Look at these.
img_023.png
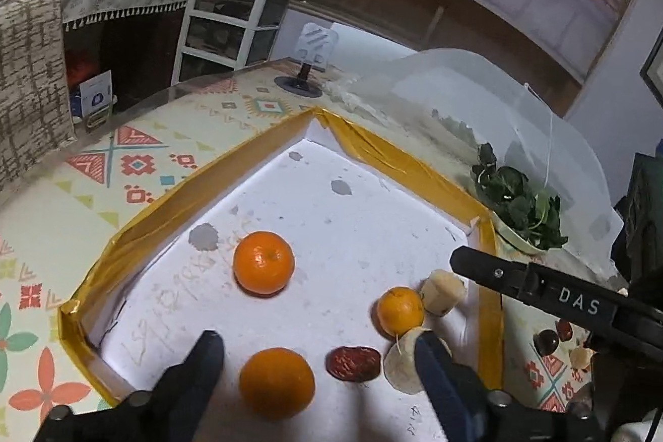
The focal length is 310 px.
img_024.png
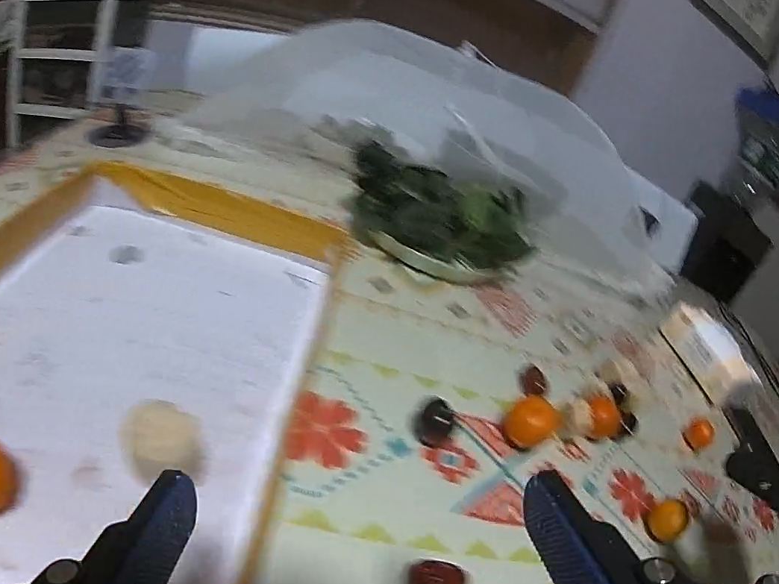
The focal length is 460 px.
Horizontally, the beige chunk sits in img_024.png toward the left.
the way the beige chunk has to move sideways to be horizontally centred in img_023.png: left.
